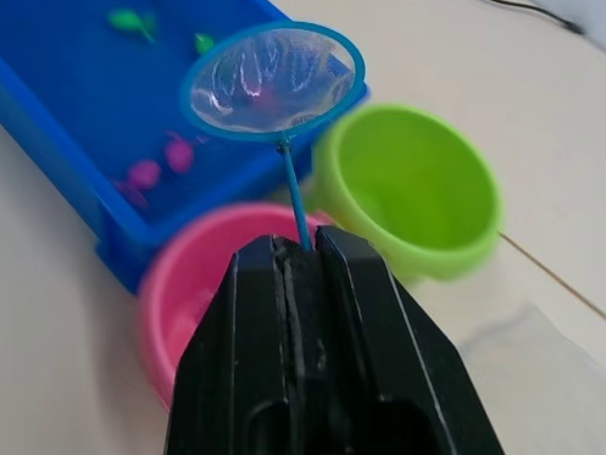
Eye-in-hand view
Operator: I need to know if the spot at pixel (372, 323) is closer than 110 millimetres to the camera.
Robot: yes
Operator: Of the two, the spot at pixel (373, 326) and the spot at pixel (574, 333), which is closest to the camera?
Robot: the spot at pixel (373, 326)
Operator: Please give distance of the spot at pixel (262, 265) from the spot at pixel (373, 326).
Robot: 19 millimetres
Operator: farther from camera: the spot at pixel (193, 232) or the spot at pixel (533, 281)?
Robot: the spot at pixel (533, 281)
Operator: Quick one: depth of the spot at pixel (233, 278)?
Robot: 71 millimetres
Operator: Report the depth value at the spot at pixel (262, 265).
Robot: 74 millimetres
